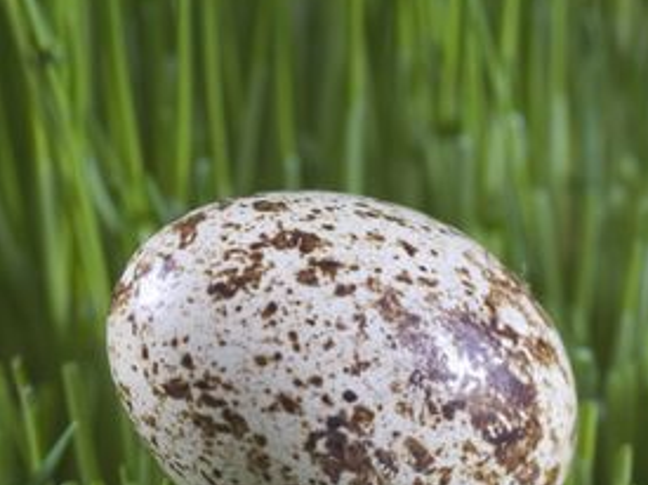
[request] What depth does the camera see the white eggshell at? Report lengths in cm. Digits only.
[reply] 17
